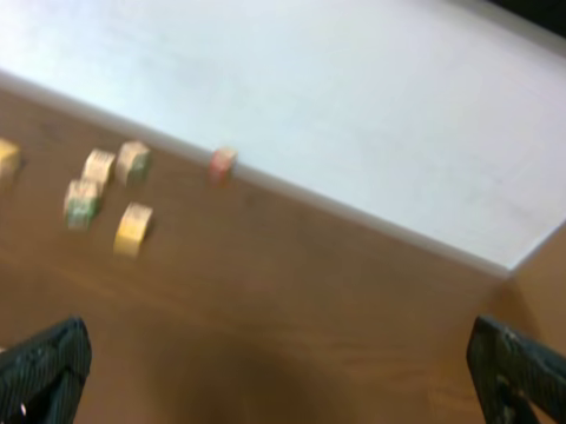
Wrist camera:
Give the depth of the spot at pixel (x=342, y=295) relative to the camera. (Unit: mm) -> 548 mm
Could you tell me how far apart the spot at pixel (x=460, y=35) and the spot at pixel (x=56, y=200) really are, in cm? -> 59.6 cm
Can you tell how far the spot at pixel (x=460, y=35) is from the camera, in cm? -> 54.9 cm
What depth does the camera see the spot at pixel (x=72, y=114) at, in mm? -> 614 mm
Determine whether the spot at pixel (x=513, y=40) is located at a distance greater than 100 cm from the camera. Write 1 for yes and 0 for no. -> 0
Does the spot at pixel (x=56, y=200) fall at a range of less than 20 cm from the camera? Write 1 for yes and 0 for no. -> 0
